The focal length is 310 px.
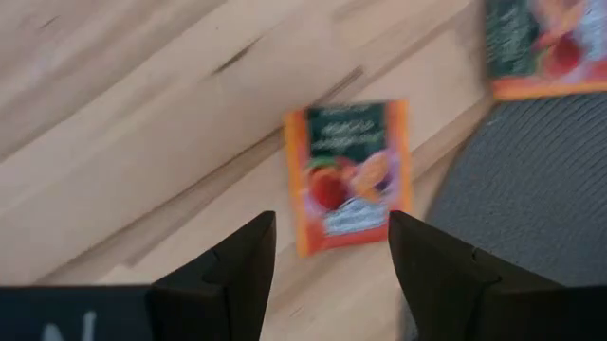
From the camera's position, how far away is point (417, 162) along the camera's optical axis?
167 mm

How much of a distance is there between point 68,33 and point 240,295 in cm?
13.8

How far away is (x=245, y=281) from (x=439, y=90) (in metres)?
0.143

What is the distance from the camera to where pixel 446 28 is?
6.18 inches

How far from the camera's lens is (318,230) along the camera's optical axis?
0.162 meters

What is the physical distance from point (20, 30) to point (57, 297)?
149mm

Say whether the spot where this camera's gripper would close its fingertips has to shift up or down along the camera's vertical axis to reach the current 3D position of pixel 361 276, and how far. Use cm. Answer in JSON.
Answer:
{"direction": "down", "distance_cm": 3.9}

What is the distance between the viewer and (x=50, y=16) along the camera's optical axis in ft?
0.419

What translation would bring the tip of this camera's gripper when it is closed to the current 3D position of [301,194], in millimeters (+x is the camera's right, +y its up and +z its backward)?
(-13, 8, -48)

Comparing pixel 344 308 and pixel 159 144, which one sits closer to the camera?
pixel 159 144

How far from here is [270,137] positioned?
152 mm

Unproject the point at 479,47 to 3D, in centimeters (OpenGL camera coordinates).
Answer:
(9.2, 6.7, -16.2)

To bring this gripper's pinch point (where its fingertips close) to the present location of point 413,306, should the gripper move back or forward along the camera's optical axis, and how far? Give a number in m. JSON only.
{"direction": "back", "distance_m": 0.022}

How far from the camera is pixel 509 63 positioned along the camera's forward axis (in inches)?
6.33

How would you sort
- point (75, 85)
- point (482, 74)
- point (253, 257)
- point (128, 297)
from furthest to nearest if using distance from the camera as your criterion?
point (482, 74) → point (75, 85) → point (253, 257) → point (128, 297)

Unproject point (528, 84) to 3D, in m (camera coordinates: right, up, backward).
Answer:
(0.120, 0.048, -0.164)

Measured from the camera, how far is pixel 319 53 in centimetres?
14.9

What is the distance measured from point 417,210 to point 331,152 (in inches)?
2.41

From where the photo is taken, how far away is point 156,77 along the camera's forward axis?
139mm

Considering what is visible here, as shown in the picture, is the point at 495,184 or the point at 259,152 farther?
the point at 495,184

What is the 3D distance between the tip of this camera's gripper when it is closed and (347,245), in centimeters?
6.2

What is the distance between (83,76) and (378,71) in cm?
13.7

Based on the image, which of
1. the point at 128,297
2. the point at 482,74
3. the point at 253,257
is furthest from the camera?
the point at 482,74

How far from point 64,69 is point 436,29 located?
176 mm

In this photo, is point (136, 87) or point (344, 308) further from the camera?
point (344, 308)

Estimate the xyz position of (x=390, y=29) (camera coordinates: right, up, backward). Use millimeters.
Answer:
(42, 72, -152)

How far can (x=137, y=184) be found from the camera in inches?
5.71
